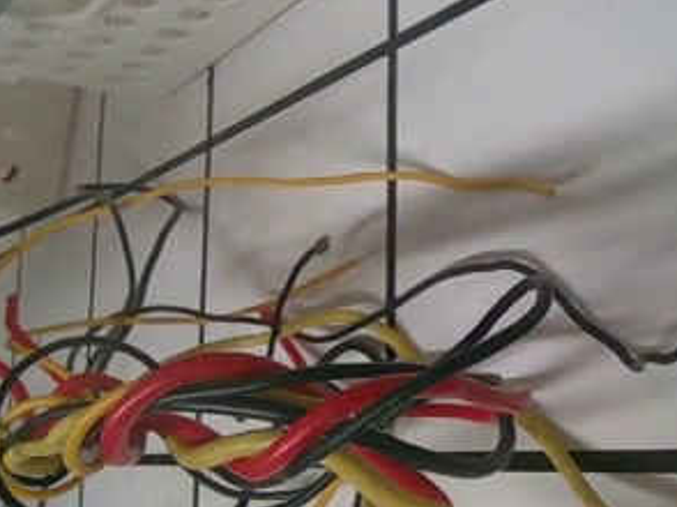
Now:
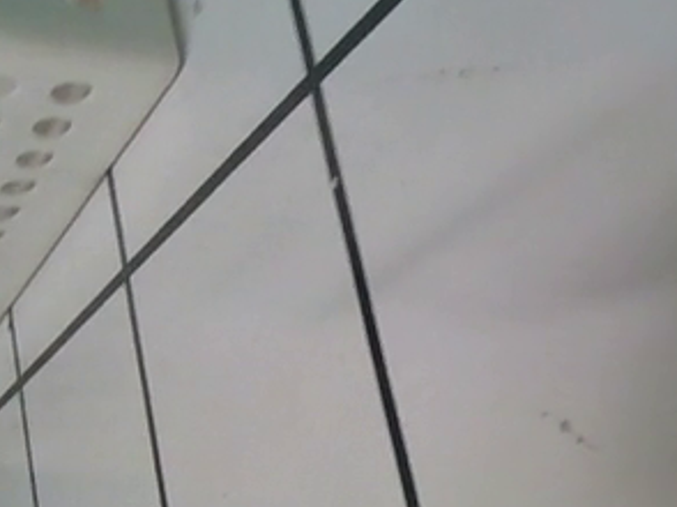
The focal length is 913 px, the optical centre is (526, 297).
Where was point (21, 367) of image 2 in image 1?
[212, 130]
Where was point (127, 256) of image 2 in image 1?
[398, 28]
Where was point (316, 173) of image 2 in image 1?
out of view
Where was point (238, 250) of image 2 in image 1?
[573, 38]
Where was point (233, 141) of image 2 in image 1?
out of view
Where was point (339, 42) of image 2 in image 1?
out of view
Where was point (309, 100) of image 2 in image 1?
out of view
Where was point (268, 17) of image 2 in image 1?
out of view
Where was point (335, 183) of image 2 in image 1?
out of view
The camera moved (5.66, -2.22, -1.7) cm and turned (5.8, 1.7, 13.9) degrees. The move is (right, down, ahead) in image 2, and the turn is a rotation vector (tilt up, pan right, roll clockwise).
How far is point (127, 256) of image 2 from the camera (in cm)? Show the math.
Match in image 1: (398, 28)
Lens distortion: small
Without the rotation = (398, 28) rotated by (-5.8, -1.7, -13.9) degrees = (325, 165)
Parallax in x = 325 - 127 = 198 px
Pixels from centre = 325 - 526 = -201 px
Depth = (focal length · move right - pixels from centre · move ahead) / parallax = (913 · 5.66 - (-201) · (-1.7)) / 198 = (5167.58 - 341.7) / 198 = 4825.88 / 198 = 24.4 cm
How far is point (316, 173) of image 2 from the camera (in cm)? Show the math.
Match in image 1: out of view, so can't triangulate
Estimated depth ≈ 17.6 cm
